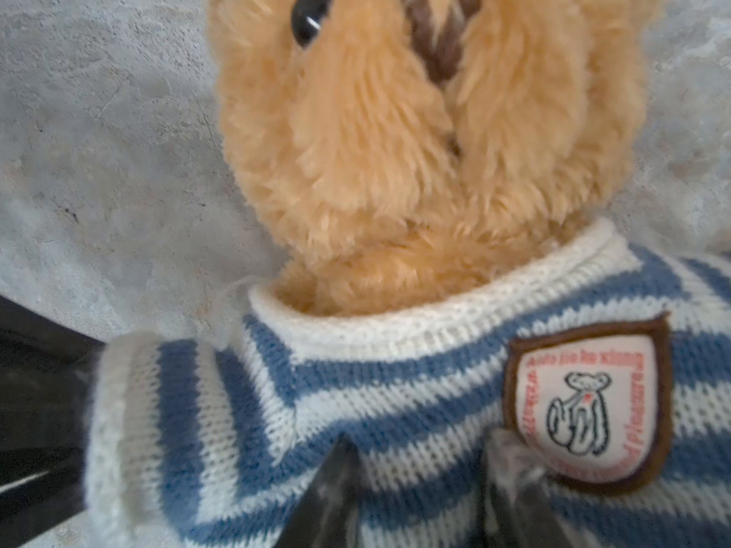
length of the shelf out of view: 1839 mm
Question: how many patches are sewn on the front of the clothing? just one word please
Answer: one

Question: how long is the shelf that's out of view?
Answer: the shelf is 1839 mm long.

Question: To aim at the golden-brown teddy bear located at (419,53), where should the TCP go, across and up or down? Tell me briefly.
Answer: That's 0.003 m to the right and 0.079 m up.

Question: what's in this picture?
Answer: it's a close-up of a fluffy golden-brown teddy bear wearing a blue and white striped knit sweater.

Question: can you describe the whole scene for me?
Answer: a golden-brown plush bear in a striped blue and white sweater lies against a mottled grey surface, with the top of its head out of frame. the sweater has a brown-edged patch with a little bear drawing and red lettering. blurry dark gripper tips poke in at the bottom, and there's something black at the left edge.

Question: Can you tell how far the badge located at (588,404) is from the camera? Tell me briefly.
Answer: The camera is 0.079 m from the badge located at (588,404).

